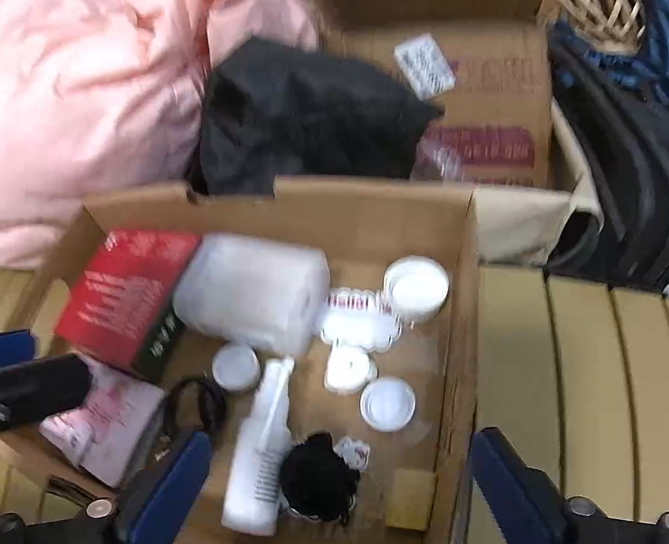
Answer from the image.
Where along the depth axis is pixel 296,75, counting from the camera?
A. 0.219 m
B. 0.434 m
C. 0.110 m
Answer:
A.
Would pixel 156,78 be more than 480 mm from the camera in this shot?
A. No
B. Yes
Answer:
A.
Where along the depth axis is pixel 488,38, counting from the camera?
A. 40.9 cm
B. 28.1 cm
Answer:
B.
